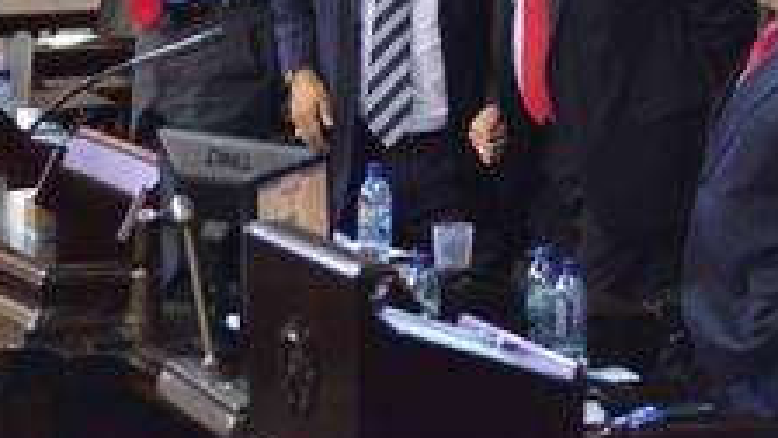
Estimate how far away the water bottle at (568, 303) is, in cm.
1221.3
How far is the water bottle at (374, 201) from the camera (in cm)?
1271.3
